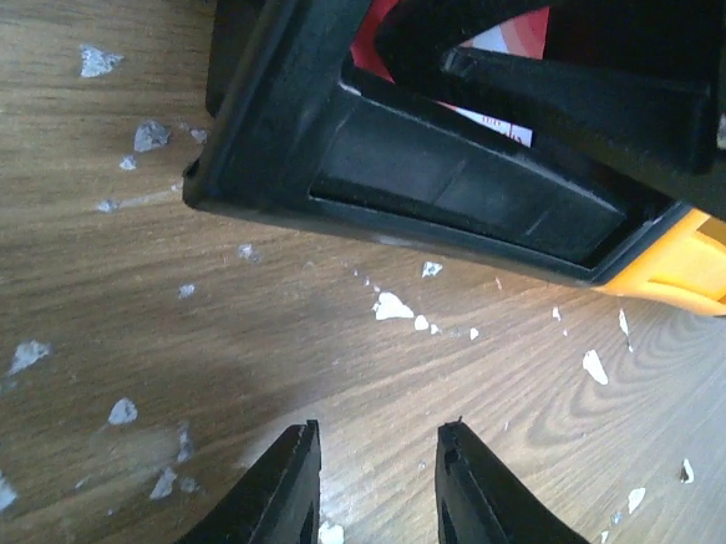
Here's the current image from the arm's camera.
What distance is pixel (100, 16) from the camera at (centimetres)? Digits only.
9.0
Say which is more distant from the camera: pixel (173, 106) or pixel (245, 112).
pixel (173, 106)
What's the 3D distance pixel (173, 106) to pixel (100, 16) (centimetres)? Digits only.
1.9
